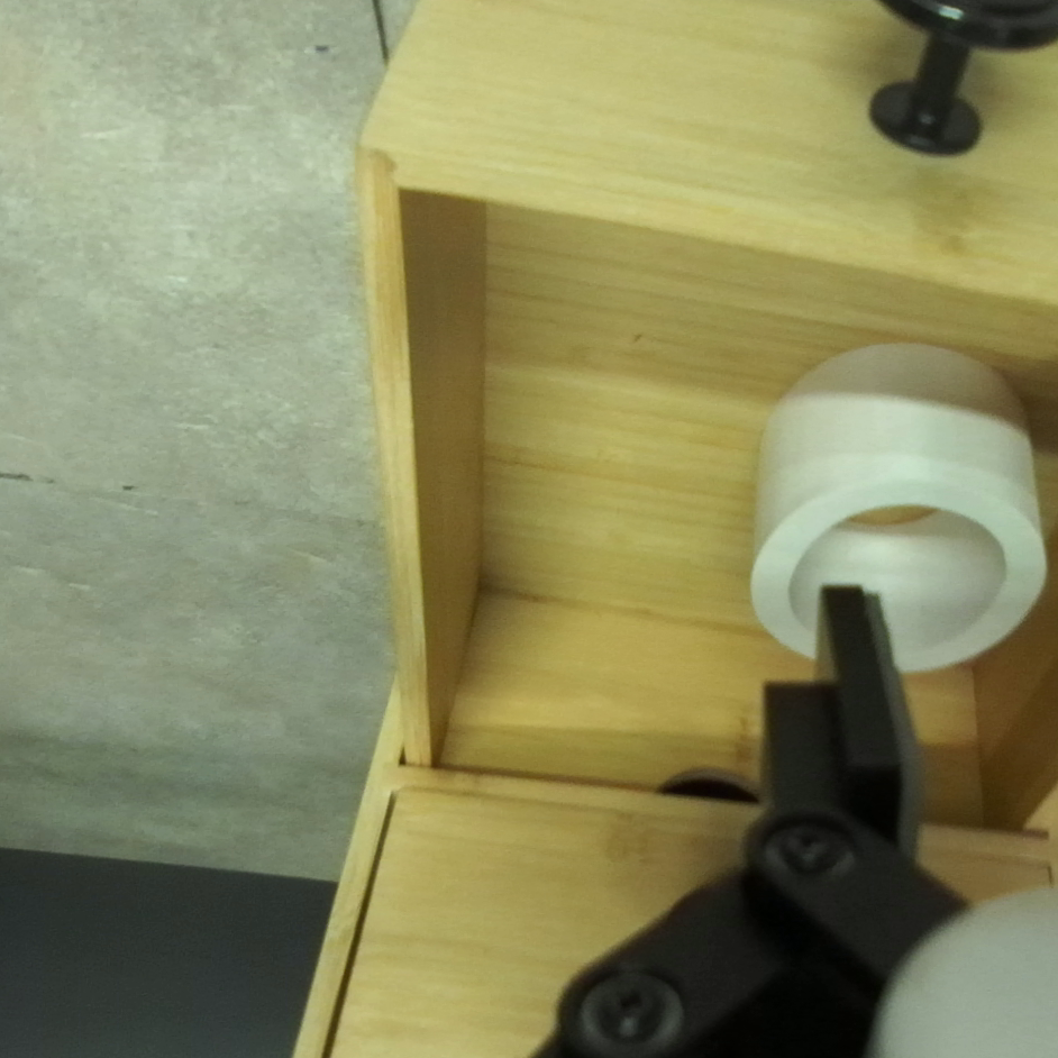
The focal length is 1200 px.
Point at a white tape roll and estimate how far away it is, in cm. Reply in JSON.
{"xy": [894, 409], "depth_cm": 24.2}
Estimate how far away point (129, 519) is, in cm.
34.8
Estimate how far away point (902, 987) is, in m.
0.08
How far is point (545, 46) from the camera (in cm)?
17.9
